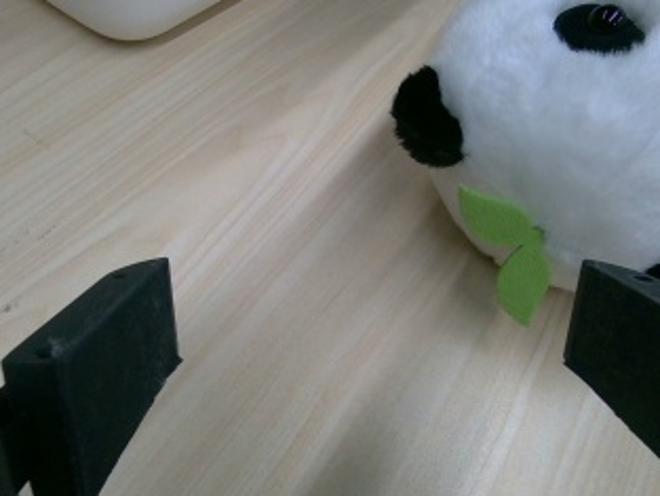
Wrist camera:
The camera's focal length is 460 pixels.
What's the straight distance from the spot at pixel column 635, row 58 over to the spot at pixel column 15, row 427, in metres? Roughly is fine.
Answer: 0.16 metres
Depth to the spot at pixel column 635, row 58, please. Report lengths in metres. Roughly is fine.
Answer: 0.13 metres
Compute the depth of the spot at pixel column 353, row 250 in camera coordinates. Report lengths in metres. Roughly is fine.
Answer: 0.20 metres
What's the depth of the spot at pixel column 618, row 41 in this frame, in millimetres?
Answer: 130 millimetres
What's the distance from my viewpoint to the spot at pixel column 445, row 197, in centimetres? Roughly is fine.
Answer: 18 centimetres
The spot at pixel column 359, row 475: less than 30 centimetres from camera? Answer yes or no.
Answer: yes
